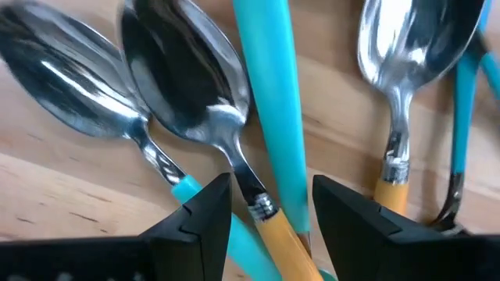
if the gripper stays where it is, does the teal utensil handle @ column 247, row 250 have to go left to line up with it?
No.
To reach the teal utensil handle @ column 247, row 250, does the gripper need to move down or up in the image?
Down.
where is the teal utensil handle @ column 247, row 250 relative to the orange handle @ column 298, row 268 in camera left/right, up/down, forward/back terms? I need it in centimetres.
Left 2.0 cm / up 0.5 cm / forward 0.6 cm.
